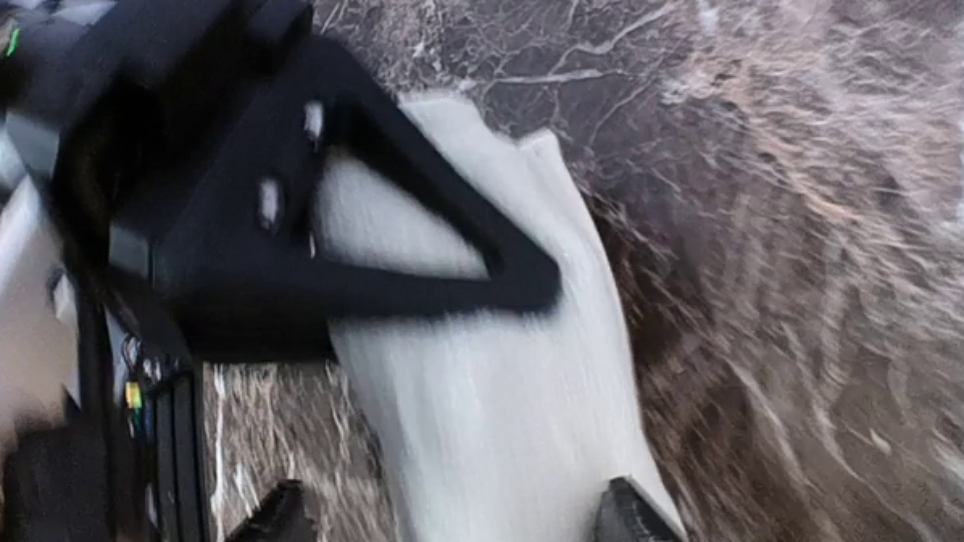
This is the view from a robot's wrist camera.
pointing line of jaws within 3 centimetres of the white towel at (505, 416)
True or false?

True.

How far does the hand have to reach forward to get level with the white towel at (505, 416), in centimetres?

1.3 centimetres.

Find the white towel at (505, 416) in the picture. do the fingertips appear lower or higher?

Lower.

